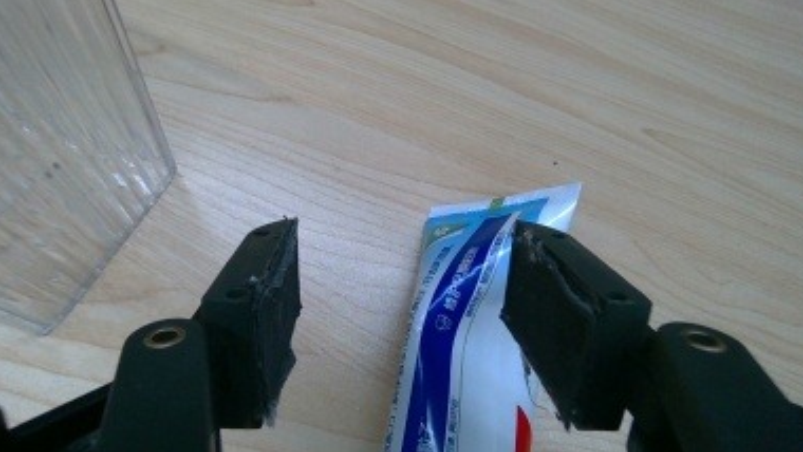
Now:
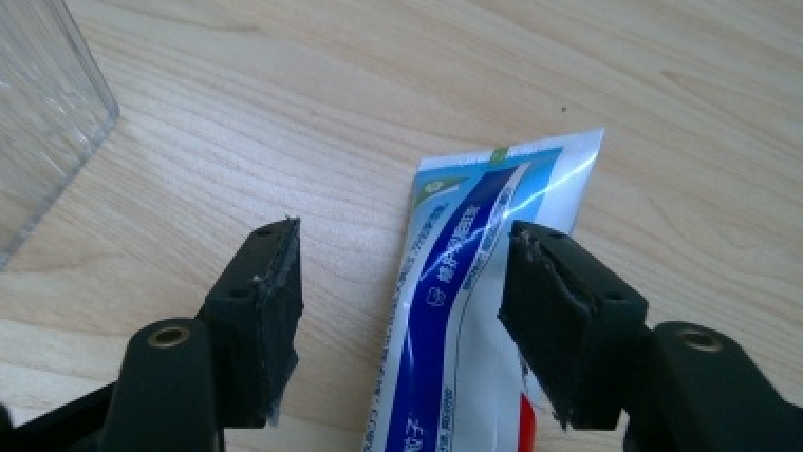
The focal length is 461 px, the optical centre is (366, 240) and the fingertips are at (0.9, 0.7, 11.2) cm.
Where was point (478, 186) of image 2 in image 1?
[478, 231]
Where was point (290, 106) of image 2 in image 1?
[318, 163]
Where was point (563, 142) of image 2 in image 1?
[548, 194]
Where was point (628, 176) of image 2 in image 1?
[614, 221]
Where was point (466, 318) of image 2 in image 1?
[470, 339]
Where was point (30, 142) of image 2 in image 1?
[107, 193]
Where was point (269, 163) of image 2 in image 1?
[301, 212]
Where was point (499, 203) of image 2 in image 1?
[495, 245]
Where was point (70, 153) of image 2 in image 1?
[137, 203]
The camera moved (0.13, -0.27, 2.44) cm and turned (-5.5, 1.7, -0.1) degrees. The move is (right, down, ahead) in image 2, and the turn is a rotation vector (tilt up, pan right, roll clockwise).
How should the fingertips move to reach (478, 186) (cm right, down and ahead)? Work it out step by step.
Same point in image 1: (478, 231)
Lens distortion: small
With the camera's turn undone = (478, 231) rotated by (5.5, -1.7, 0.1) degrees = (464, 187)
Disparity in x = 464 − 478 = -14 px
Pixels from centre = 464 − 366 = 98 px
Depth = (focal length × move right − pixels from centre × move ahead) ÷ disparity = (461 × 0.13 − 98 × 2.44) ÷ (-14) = (59.93 − 239.12) ÷ (-14) = -179.19 ÷ (-14) = 12.8 cm
Right of the camera = (x − centre x) × depth ÷ focal length = (478 − 366) × 12.8 ÷ 461 = 3.1 cm
Down from the camera = (y − centre y) × depth ÷ focal length = (186 − 240) × 12.8 ÷ 461 = -1.5 cm
From the fingertips = (right, down, depth) − fingertips = (3.1, -1.5, 12.8) − (0.9, 0.7, 11.2) = (2.2, -2.2, 1.6) cm
Between the fingers? no
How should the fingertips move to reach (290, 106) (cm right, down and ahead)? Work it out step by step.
Same point in image 1: (318, 163)
Lens distortion: small
With the camera's turn undone = (318, 163) rotated by (5.5, -1.7, 0.1) degrees = (303, 116)
Disparity in x = 303 − 290 = 13 px
Pixels from centre = 303 − 366 = -63 px
Depth = (focal length × move right − pixels from centre × move ahead) ÷ disparity = (461 × 0.13 − (-63) × 2.44) ÷ 13 = (59.93 − (-153.72)) ÷ 13 = 213.65 ÷ 13 = 16.4 cm
Right of the camera = (x − centre x) × depth ÷ focal length = (290 − 366) × 16.4 ÷ 461 = -2.7 cm
Down from the camera = (y − centre y) × depth ÷ focal length = (106 − 240) × 16.4 ÷ 461 = -4.8 cm
From the fingertips = (right, down, depth) − fingertips = (-2.7, -4.8, 16.4) − (0.9, 0.7, 11.2) = (-3.6, -5.5, 5.2) cm
Between the fingers? no
